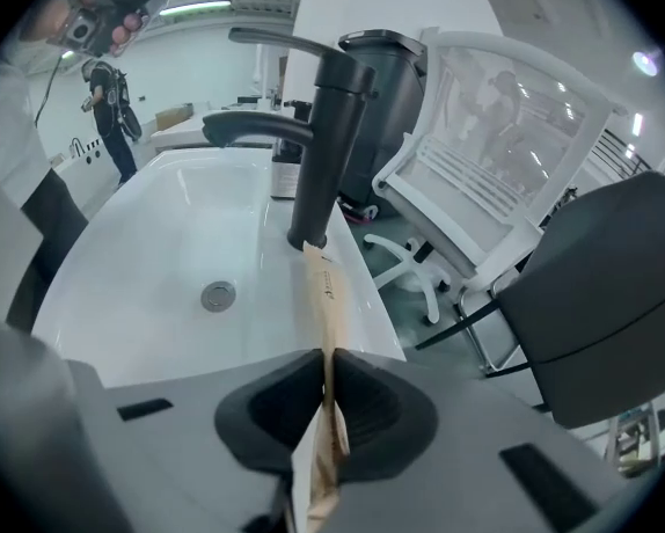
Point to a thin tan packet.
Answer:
(323, 289)

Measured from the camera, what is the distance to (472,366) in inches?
24.68

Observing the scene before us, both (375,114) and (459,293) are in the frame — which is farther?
(459,293)

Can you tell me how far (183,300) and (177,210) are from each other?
0.21 m

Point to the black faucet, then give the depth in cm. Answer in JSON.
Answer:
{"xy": [323, 133], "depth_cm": 11.2}

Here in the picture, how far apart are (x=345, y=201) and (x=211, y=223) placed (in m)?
0.82

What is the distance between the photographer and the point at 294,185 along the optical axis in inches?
9.05

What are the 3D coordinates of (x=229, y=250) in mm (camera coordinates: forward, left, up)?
(306, 196, 30)

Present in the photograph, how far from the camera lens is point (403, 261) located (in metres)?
0.75

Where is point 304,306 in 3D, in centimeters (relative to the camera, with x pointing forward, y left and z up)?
(16.1, 2.7, -3.8)

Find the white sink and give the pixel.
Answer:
(167, 225)

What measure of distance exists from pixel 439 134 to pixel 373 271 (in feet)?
2.01

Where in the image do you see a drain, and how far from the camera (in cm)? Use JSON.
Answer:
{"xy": [218, 297], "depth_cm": 25.3}

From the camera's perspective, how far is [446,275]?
84.6 cm

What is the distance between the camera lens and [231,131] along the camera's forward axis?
0.310ft

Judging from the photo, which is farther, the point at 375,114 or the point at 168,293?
the point at 375,114

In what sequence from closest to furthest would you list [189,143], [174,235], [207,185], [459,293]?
1. [174,235]
2. [207,185]
3. [189,143]
4. [459,293]

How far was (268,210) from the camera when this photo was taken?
22.9 cm

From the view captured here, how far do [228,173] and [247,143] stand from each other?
0.29m

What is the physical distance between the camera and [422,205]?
441 millimetres

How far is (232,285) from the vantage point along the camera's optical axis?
0.887 feet
